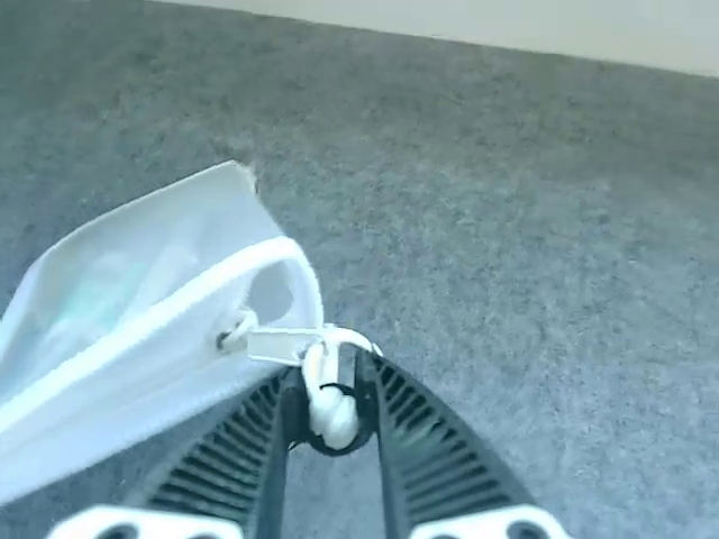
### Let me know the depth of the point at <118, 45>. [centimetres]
About 37.5 cm.

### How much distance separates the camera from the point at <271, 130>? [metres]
The camera is 0.341 m from the point at <271, 130>.

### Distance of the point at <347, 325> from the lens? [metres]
The point at <347, 325> sits about 0.278 m away.

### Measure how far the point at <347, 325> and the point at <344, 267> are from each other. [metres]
They're about 0.036 m apart.

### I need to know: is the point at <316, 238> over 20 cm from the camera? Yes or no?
Yes

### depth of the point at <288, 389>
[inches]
Approximately 4.4 in.

